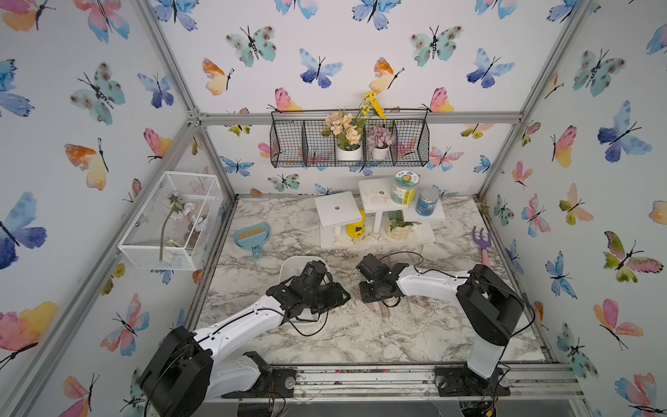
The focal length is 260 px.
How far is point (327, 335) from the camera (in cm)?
84.4
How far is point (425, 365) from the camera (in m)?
0.801
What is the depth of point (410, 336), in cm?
84.3
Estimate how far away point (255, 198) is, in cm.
124.1
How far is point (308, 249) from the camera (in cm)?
105.2
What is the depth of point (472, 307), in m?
0.477
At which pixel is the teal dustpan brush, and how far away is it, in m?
(252, 236), 1.068 m
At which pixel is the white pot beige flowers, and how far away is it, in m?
(346, 150), 0.920 m
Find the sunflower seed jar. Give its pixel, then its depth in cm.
(404, 193), 84.5 cm
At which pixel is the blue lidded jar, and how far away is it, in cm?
(428, 198), 89.4 cm
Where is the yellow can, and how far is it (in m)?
(355, 230), 1.019 m
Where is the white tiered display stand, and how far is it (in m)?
(373, 219), 1.030 m
